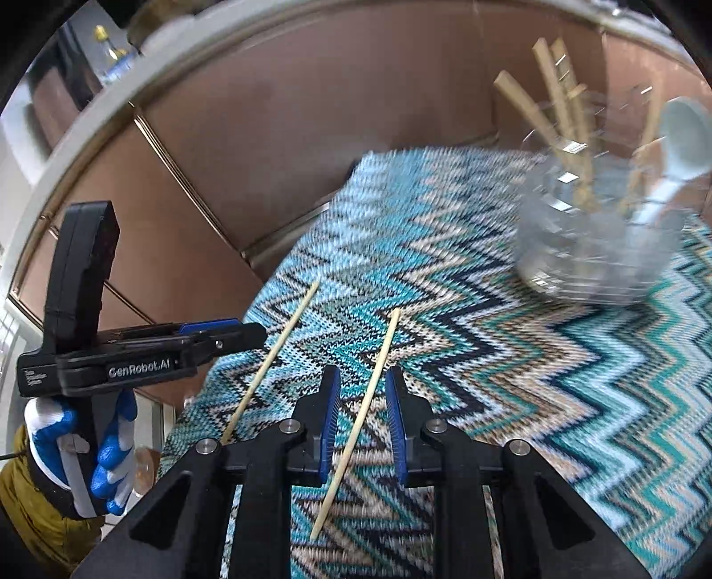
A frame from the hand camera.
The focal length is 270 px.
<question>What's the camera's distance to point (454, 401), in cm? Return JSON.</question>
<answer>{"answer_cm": 16}</answer>
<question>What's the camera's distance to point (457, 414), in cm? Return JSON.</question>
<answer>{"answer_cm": 15}</answer>
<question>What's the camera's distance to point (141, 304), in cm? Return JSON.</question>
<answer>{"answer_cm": 40}</answer>
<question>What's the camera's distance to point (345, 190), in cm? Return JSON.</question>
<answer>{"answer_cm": 33}</answer>
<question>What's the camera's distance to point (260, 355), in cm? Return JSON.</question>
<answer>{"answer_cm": 22}</answer>
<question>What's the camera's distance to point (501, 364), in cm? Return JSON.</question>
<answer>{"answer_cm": 16}</answer>
